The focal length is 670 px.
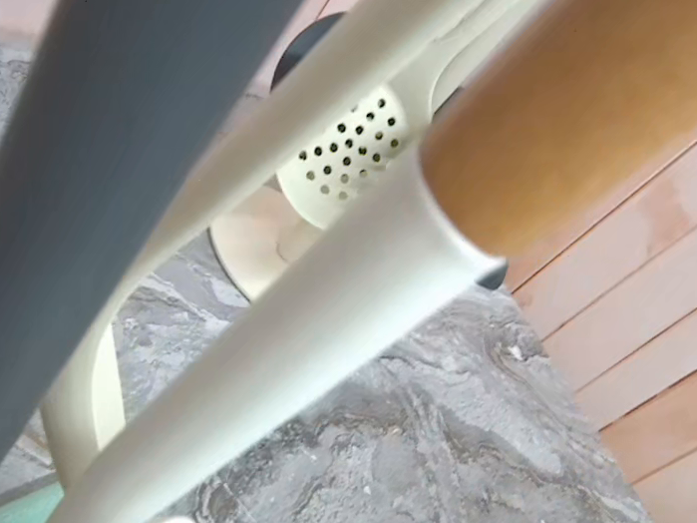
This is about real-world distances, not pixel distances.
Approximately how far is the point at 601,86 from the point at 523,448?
1.931 ft

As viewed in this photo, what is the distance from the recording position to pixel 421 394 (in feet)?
1.809

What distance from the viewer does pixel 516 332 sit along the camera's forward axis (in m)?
0.731

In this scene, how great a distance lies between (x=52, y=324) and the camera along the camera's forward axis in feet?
0.293

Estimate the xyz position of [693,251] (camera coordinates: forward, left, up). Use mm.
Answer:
(728, -366, 8)

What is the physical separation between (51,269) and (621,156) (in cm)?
6.6

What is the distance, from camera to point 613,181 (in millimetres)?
67

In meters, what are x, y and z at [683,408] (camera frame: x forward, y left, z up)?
(0.734, -0.364, -0.153)

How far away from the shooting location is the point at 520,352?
706 mm

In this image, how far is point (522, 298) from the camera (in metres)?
0.840

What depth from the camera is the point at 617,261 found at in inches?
30.44

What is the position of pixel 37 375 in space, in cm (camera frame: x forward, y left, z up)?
(9.6, 4.6, -1.6)

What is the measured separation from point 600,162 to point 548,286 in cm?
78.5

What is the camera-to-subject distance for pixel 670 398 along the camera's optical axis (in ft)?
2.436

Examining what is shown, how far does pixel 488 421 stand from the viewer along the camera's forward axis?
1.948ft
